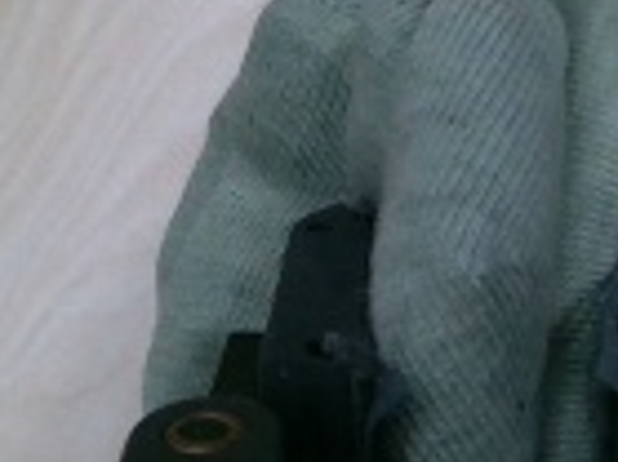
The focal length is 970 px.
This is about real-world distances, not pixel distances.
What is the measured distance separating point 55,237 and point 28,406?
0.140 feet

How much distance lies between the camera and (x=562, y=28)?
92 mm

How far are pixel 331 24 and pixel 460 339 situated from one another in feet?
0.14

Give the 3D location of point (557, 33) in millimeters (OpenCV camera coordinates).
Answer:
(24, -19, 90)

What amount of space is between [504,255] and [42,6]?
0.21m

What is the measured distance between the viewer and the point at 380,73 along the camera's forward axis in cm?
9.7

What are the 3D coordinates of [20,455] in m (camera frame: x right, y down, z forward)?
(-0.071, 0.056, 0.246)

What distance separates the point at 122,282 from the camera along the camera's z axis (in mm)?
246

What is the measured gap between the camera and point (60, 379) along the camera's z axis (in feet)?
0.81

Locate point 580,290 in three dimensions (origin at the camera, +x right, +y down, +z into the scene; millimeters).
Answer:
(26, 6, 89)

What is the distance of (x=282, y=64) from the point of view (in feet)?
0.36

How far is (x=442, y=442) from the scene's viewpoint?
3.14 inches

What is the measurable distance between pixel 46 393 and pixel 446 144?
0.19 metres

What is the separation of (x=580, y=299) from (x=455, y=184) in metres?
0.02

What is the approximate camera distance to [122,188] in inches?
9.79

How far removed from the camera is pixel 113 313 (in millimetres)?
245

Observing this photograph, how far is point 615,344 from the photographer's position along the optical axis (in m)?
0.09
